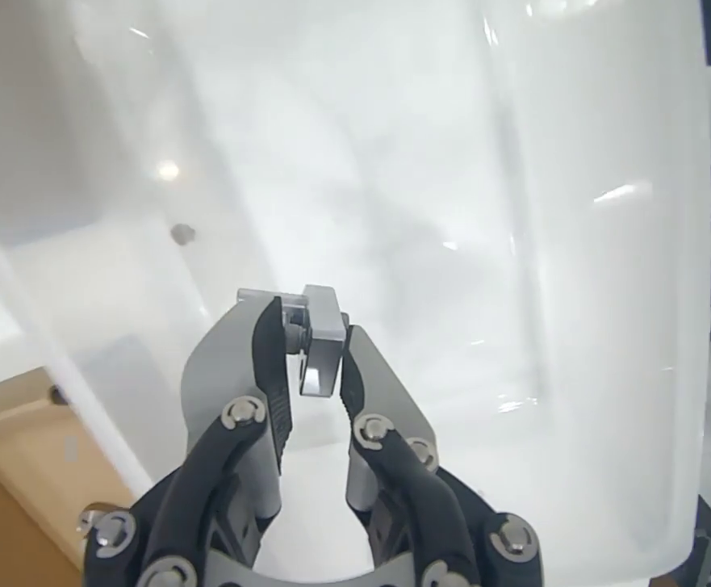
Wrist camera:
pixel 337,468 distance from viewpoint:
25.4 centimetres
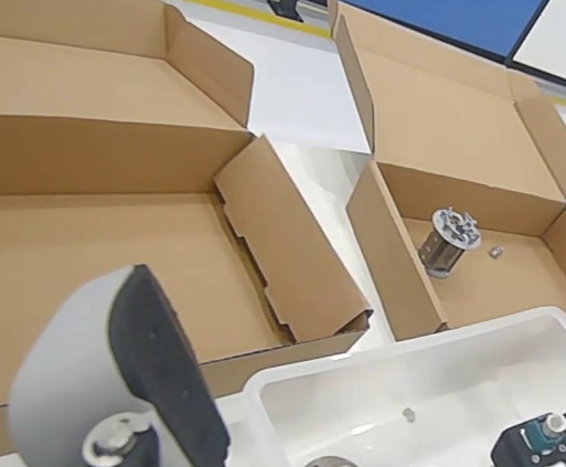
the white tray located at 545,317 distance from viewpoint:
41.0 centimetres
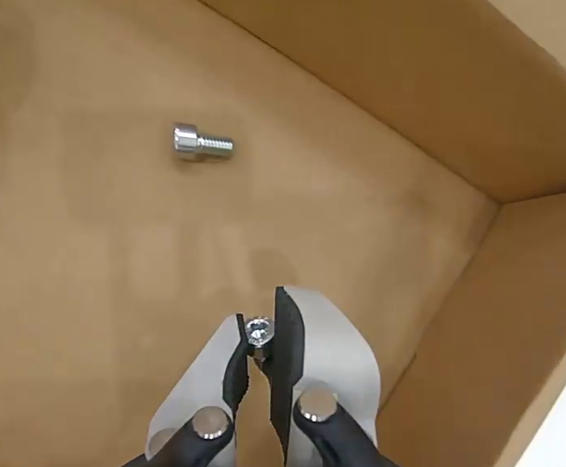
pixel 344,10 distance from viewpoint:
12.0 centimetres
